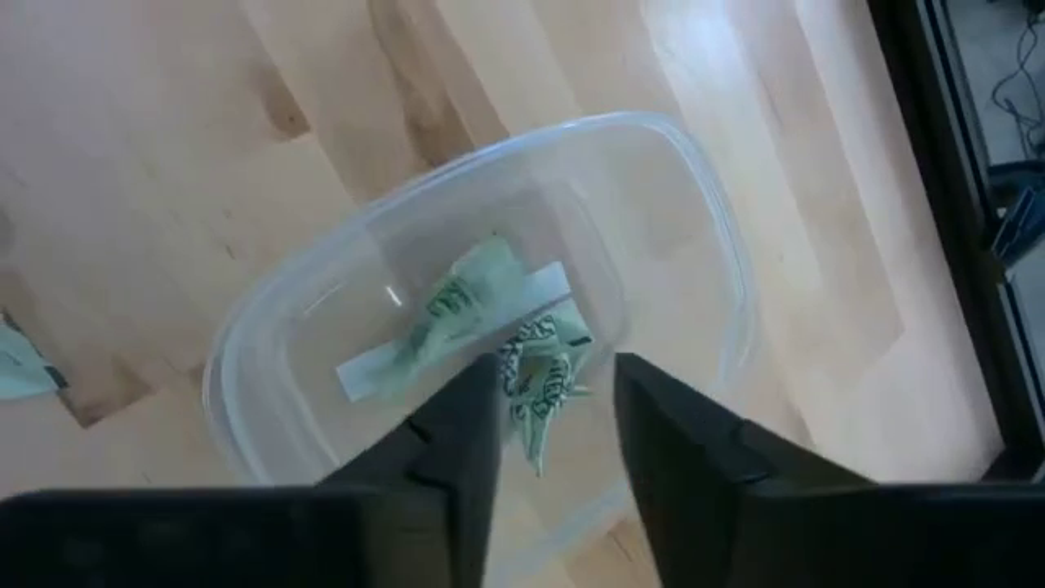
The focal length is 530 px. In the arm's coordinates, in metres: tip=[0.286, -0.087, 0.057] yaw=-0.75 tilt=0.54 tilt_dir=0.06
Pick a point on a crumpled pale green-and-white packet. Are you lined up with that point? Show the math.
Crumpled pale green-and-white packet: pixel (542, 379)
Going straight down, the gripper lands at: (468, 353)
Error right in the picture ≈ 0.018 m
Error up in the picture ≈ -0.008 m
Picture right, in the arm's axes = (cos(yaw), sin(yaw)) = (cos(-0.75), sin(-0.75)) = (0.732, -0.682)
Picture up, in the arm's axes = (-sin(yaw), cos(yaw)) = (0.682, 0.732)
Move = error right × picture right + error up × picture up = 0.018 × (0.732, -0.682) + (-0.008) × (0.682, 0.732) = (0.008, -0.018) m
Target = tip + move = (0.286, -0.087) + (0.008, -0.018) = (0.294, -0.105) m
Distance to move = √(0.008² + (-0.018)²) = 0.01970 m
Lined up (within 0.02 m)? 0.01970 < 0.02, so yes
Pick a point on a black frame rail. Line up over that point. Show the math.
Black frame rail: pixel (964, 180)
Going straight down, the gripper lands at: (468, 353)
Error right in the picture ≈ 0.262 m
Error up in the picture ≈ 0.080 m
Picture right, in the arm's axes = (cos(yaw), sin(yaw)) = (cos(-0.75), sin(-0.75)) = (0.732, -0.682)
Picture up, in the arm's axes = (-sin(yaw), cos(yaw)) = (0.682, 0.732)
Move = error right × picture right + error up × picture up = 0.262 × (0.732, -0.682) + 0.080 × (0.682, 0.732) = (0.246, -0.120) m
Target = tip + move = (0.286, -0.087) + (0.246, -0.120) = (0.532, -0.207) m
Distance to move = √(0.246² + (-0.120)²) = 0.274 m
Already lined up (within 0.02 m)? 0.274 ≥ 0.02, so no
